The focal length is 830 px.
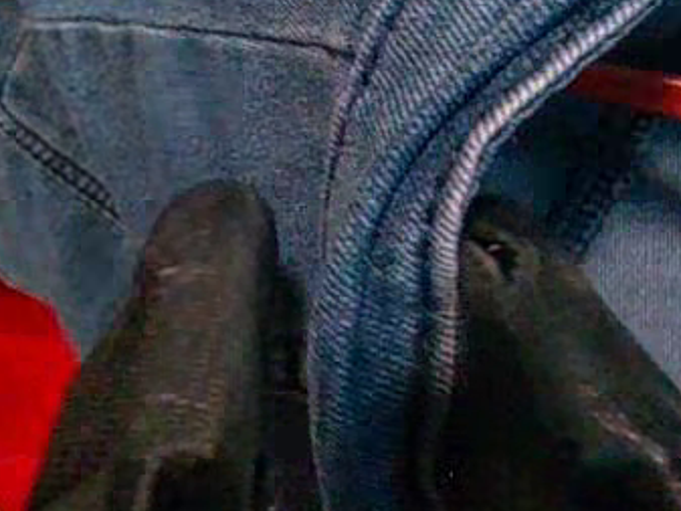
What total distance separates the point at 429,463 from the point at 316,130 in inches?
1.55

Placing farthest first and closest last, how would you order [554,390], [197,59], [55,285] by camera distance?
[55,285] → [197,59] → [554,390]

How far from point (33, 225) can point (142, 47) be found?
61 millimetres

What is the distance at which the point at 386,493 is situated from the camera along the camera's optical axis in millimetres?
79

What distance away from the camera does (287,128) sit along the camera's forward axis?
99 millimetres

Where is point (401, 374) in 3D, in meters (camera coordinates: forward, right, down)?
(0.075, 0.005, 0.011)

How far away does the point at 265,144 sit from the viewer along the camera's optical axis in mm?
103

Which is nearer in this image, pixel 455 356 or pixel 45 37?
pixel 455 356

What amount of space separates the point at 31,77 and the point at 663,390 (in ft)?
0.380

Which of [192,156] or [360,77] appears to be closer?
[360,77]

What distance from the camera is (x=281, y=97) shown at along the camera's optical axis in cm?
10.0

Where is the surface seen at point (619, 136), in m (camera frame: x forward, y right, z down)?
(0.111, 0.037, -0.016)

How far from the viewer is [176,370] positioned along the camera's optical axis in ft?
0.204

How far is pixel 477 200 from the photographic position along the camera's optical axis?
0.080 metres

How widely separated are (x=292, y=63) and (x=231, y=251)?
34mm

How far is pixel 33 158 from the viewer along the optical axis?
15.1cm

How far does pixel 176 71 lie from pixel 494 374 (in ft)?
0.222

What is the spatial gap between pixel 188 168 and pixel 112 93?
0.068ft

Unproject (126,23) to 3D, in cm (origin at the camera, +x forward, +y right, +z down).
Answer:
(11.8, -3.2, -3.5)

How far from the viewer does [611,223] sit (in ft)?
0.378

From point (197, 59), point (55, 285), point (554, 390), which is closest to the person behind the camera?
point (554, 390)

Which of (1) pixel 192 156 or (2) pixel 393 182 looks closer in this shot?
(2) pixel 393 182

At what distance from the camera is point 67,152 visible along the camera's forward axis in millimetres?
143
